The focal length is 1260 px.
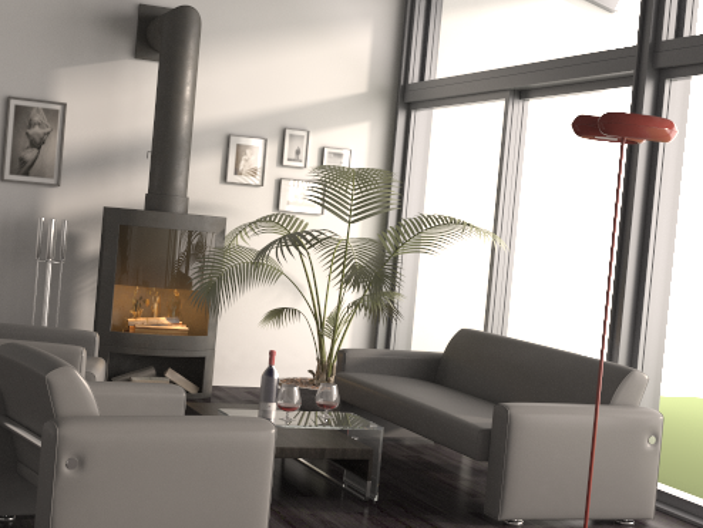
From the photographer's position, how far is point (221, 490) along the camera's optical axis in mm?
4422

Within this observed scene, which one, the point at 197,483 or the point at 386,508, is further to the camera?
the point at 386,508

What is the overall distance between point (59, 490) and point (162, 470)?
0.36 m

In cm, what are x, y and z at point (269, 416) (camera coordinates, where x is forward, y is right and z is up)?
(583, -38, -70)

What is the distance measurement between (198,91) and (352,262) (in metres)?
1.73

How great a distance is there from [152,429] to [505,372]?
2.94 metres

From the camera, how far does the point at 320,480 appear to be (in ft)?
20.4

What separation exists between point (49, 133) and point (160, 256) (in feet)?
4.10

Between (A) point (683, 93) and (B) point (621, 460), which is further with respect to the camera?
(A) point (683, 93)

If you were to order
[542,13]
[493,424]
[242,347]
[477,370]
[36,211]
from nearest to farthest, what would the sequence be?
[493,424], [477,370], [36,211], [242,347], [542,13]

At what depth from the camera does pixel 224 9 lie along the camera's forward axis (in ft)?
29.8

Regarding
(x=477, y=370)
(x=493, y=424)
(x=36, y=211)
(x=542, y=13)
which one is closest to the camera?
(x=493, y=424)

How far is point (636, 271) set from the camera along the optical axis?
664cm

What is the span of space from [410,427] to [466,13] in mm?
4512

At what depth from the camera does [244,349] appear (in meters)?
9.30

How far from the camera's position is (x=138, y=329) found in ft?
27.5

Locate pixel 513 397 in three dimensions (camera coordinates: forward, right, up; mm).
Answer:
(6647, 851, -705)

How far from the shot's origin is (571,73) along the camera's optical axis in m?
7.33

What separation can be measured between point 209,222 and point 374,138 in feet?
5.69

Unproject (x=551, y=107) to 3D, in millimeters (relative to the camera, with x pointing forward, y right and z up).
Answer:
(10133, 1604, 1256)

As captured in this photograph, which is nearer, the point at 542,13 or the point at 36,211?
the point at 36,211

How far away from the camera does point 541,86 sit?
7.79m

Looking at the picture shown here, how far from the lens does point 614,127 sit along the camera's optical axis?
191 inches
